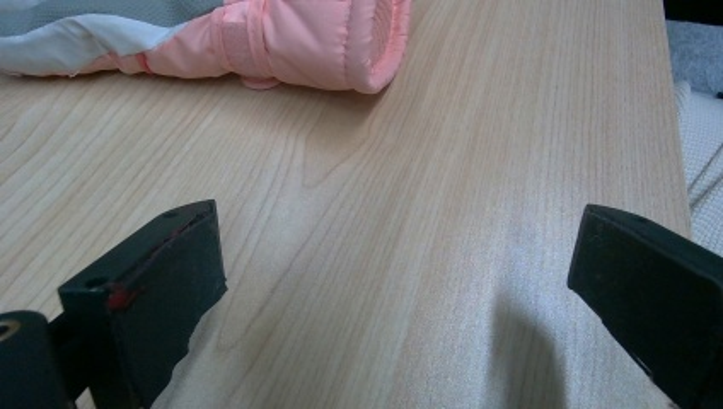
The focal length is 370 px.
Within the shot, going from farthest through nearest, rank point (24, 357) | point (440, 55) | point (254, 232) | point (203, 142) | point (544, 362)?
point (440, 55) → point (203, 142) → point (254, 232) → point (544, 362) → point (24, 357)

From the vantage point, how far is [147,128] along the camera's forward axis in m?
0.15

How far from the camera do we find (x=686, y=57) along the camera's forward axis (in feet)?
3.04

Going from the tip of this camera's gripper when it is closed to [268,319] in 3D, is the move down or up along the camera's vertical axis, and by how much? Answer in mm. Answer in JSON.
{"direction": "down", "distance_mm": 26}

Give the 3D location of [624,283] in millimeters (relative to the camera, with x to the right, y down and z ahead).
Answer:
(53, 16, 74)

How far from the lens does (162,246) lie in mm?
68

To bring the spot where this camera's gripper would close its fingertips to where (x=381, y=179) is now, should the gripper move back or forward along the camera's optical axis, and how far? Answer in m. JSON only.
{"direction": "forward", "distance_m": 0.021}

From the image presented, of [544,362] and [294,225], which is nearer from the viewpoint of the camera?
[544,362]

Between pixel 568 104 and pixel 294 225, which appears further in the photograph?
pixel 568 104

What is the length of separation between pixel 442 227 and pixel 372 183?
30 millimetres

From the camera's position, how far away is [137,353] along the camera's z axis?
0.06 meters

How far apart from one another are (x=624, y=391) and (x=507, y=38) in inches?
6.12

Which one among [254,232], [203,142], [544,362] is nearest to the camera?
[544,362]

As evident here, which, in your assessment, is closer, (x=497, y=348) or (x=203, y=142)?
(x=497, y=348)

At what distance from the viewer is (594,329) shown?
10.4 cm

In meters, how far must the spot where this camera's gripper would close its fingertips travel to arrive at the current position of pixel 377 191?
0.02

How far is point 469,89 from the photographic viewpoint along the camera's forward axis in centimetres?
16.0

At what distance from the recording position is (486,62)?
17.0cm

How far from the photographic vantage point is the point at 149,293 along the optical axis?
0.06 metres

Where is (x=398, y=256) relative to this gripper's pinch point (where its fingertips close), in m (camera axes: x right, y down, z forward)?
(0.002, 0.009, 0.004)

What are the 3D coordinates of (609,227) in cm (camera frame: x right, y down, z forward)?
(5.2, 0.5, 7.7)

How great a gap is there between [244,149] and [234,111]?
2.3 cm

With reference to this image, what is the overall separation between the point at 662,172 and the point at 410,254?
9.9 cm

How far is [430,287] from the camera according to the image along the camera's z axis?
11.2cm

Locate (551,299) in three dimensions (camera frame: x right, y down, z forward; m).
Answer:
(0.056, 0.028, 0.109)

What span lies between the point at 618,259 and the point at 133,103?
18.3cm

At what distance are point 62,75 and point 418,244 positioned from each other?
18.2cm
